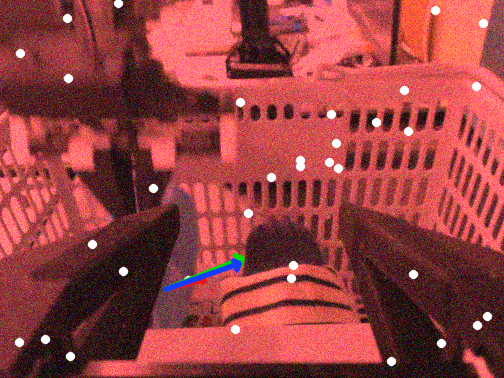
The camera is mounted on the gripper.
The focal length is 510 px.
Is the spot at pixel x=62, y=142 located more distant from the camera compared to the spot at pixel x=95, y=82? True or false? true
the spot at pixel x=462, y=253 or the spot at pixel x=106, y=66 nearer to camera spot at pixel x=462, y=253
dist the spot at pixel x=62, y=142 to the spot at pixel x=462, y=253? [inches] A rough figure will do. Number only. 9
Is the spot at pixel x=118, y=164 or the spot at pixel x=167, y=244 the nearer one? spot at pixel x=167, y=244
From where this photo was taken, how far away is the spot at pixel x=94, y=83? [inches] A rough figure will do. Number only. 10
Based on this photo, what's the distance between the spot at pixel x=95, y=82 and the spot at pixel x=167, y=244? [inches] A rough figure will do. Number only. 5
